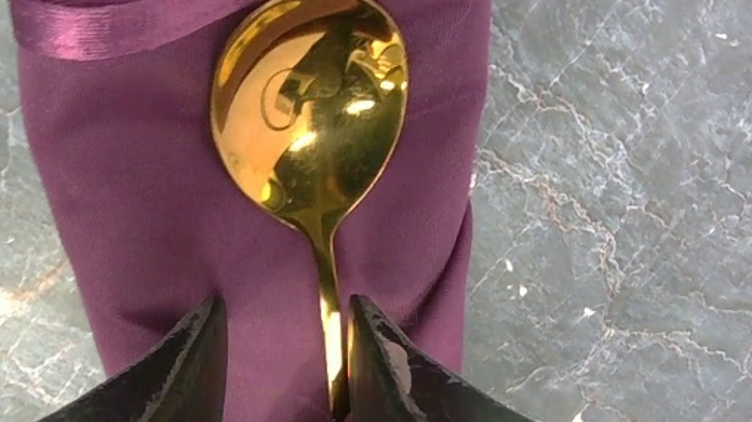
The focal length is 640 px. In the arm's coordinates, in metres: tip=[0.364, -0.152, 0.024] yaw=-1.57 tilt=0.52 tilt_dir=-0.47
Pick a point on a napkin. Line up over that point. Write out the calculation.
Napkin: pixel (170, 242)
Where the gripper would land: (276, 296)
Gap right in the picture ≈ -0.024 m
Gap up in the picture ≈ 0.017 m
Picture right, in the arm's axes = (cos(yaw), sin(yaw)) = (cos(-1.57), sin(-1.57)) = (0.001, -1.000)
Picture up, in the arm's axes = (-sin(yaw), cos(yaw)) = (1.000, 0.001)
Move = gap right × picture right + gap up × picture up = -0.024 × (0.001, -1.000) + 0.017 × (1.000, 0.001) = (0.017, 0.024) m
Goal = tip + move = (0.364, -0.152) + (0.017, 0.024) = (0.381, -0.128) m
Length of the move = √(0.017² + 0.024²) = 0.029 m
Lined up to begin with (within 0.02 m)? 0.029 ≥ 0.02, so no
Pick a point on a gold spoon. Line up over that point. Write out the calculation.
Gold spoon: pixel (311, 76)
Where the gripper would land: (276, 296)
Gap right in the picture ≈ 0.007 m
Gap up in the picture ≈ 0.054 m
Picture right, in the arm's axes = (cos(yaw), sin(yaw)) = (cos(-1.57), sin(-1.57)) = (0.001, -1.000)
Picture up, in the arm's axes = (-sin(yaw), cos(yaw)) = (1.000, 0.001)
Move = gap right × picture right + gap up × picture up = 0.007 × (0.001, -1.000) + 0.054 × (1.000, 0.001) = (0.054, -0.007) m
Goal = tip + move = (0.364, -0.152) + (0.054, -0.007) = (0.418, -0.159) m
Length of the move = √(0.054² + (-0.007)²) = 0.054 m
Lined up to begin with (within 0.02 m)? 0.054 ≥ 0.02, so no
